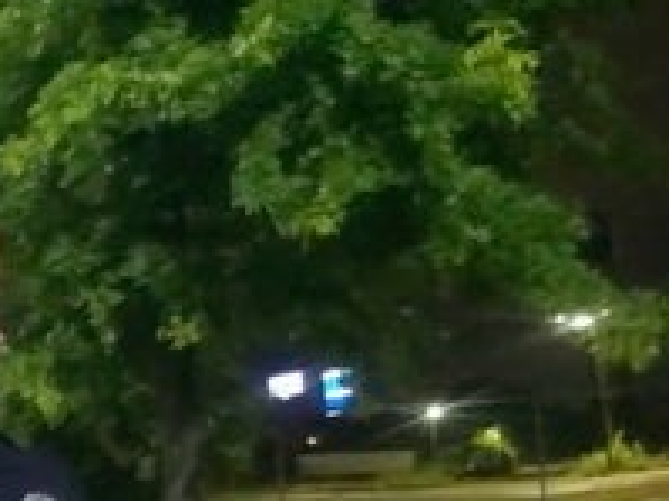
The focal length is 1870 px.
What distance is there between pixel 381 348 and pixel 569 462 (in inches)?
149

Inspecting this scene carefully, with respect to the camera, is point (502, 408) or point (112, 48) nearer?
point (112, 48)

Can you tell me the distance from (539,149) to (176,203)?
1584 mm

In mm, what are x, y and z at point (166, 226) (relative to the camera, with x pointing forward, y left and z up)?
(7948, 692, 96)

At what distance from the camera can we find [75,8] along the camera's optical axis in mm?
7096

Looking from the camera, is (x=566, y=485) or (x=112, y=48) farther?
(x=566, y=485)

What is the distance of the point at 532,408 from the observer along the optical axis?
1161cm

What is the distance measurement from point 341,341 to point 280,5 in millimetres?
2170

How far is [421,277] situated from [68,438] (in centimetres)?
188

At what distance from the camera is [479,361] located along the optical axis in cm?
978

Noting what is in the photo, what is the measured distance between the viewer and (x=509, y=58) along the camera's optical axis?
6976mm

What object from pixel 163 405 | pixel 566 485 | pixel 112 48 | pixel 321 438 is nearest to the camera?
pixel 112 48

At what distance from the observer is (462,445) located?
1146 cm

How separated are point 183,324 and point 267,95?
114 centimetres

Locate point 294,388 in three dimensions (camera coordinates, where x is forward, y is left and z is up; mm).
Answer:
(9105, 190, -665)

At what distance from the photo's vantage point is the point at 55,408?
752 centimetres

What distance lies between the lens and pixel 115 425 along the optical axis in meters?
8.69

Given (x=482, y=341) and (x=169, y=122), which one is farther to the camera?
(x=482, y=341)

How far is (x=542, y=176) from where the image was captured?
8.32 m

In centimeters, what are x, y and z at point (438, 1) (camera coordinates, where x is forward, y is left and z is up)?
(769, -43, 102)

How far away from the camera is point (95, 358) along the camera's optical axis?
8.00 m

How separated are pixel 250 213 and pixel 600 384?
413cm

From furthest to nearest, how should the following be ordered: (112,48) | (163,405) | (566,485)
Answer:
(566,485)
(163,405)
(112,48)
